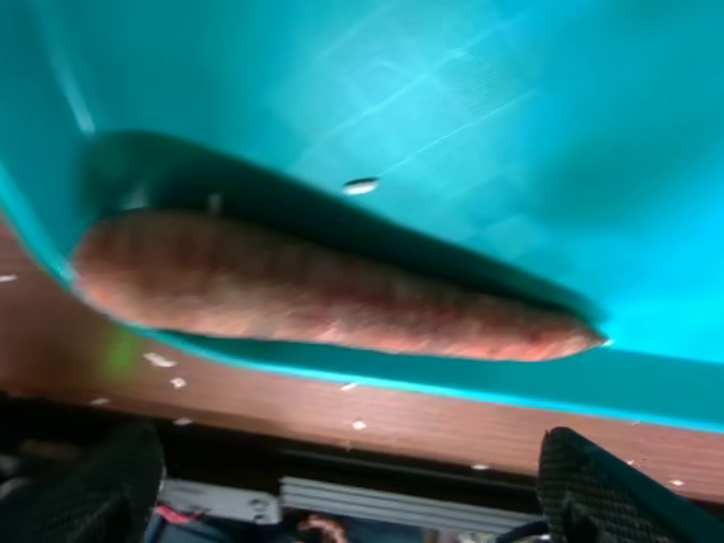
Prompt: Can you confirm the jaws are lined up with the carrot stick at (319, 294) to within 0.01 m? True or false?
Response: false

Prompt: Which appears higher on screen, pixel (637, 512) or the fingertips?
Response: the fingertips

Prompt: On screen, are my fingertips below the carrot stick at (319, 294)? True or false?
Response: true

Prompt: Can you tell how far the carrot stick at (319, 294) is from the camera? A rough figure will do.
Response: approximately 0.11 m

